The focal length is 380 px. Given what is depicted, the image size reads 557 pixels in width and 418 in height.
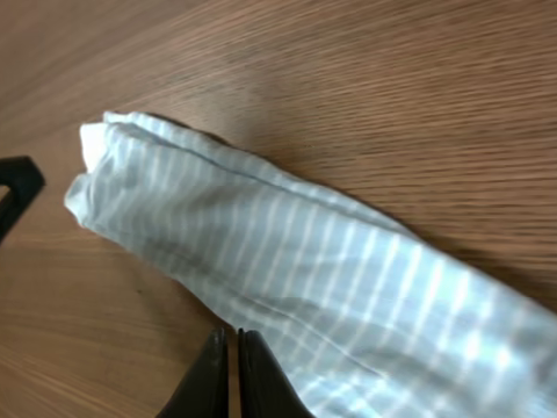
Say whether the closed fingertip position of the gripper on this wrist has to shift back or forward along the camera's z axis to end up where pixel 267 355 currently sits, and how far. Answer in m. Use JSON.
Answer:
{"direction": "back", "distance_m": 0.018}

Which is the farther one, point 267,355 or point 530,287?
point 530,287

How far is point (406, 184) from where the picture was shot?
176 millimetres

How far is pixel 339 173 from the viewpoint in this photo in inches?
7.50

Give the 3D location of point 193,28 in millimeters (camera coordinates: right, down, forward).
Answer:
(-52, -110, 223)

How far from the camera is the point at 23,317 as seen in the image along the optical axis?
0.367 metres

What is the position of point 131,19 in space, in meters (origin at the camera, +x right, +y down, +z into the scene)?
(-0.100, -0.130, 0.247)

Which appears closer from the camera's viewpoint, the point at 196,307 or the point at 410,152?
the point at 410,152

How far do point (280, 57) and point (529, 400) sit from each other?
182mm

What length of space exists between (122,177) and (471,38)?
0.205 meters

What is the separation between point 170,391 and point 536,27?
0.962 ft

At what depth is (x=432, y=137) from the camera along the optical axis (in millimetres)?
169

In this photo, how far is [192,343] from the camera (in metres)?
0.252

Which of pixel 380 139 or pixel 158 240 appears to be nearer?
pixel 380 139

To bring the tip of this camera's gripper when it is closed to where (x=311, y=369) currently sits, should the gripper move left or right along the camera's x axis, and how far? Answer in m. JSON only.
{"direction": "right", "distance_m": 0.025}

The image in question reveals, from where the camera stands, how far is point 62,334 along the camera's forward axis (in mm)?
333

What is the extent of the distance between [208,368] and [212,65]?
0.190m

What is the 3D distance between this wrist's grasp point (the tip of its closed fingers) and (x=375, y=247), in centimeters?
9.6

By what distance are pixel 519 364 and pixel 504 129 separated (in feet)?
0.292

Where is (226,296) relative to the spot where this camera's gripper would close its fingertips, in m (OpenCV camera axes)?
(-0.019, 0.014, 0.112)

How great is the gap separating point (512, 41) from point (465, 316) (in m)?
0.108

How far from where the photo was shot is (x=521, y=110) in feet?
0.505

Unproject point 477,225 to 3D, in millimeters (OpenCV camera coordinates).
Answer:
(82, 7, 165)

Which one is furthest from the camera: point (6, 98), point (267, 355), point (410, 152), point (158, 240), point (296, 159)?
point (6, 98)

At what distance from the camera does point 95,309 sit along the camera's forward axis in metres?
0.303

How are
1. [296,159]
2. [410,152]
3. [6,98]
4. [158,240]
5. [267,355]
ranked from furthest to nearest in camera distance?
[6,98] → [158,240] → [296,159] → [410,152] → [267,355]

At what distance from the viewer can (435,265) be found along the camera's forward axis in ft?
0.525
